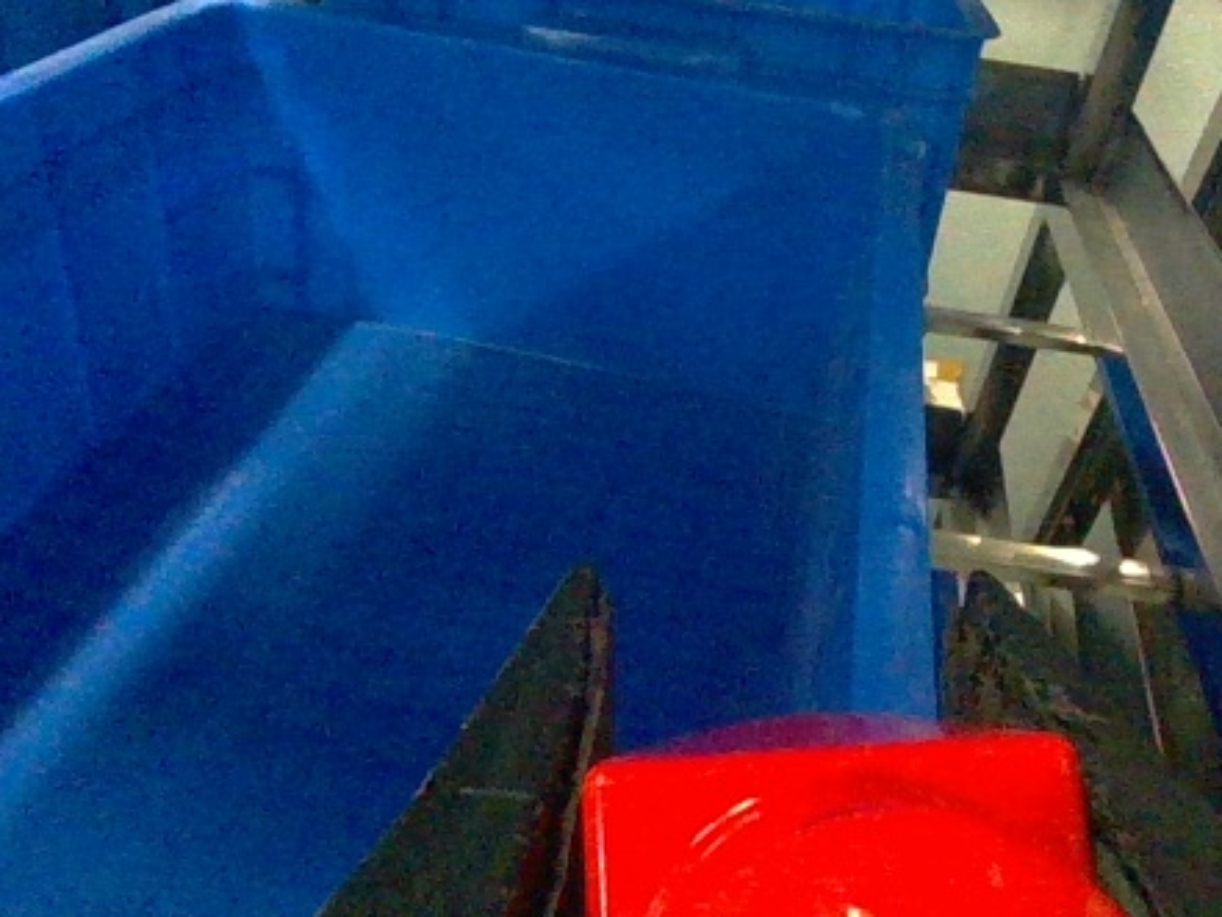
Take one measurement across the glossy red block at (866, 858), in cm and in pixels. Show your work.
Physical size ≈ 3.2 cm
Endpoints: (586, 858), (1093, 858)
Apparent size = 1093 − 586 = 507 px
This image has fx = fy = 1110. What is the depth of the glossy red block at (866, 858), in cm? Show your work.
Depth = focal length × physical size ÷ apparent size = 1110 × 3.2 ÷ 507 = 7.0 cm
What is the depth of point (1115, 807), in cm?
6.9
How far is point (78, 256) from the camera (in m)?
0.425
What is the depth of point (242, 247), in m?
0.541
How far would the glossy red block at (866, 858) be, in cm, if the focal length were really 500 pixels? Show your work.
Depth = focal length × physical size ÷ apparent size = 500 × 3.2 ÷ 507 = 3.2 cm
